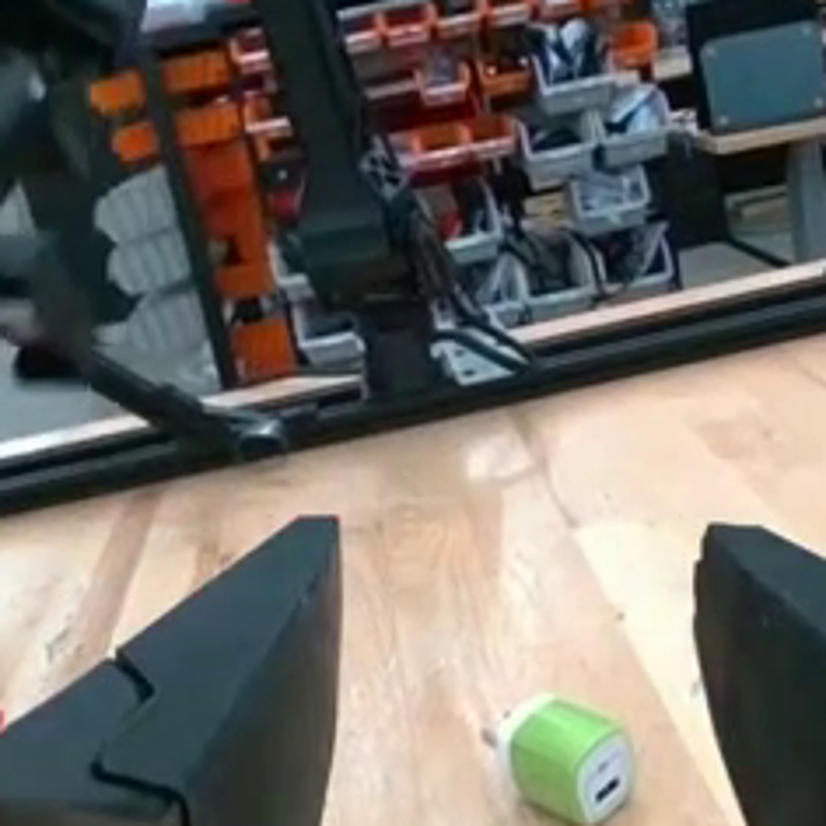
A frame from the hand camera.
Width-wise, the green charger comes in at 4.4cm.
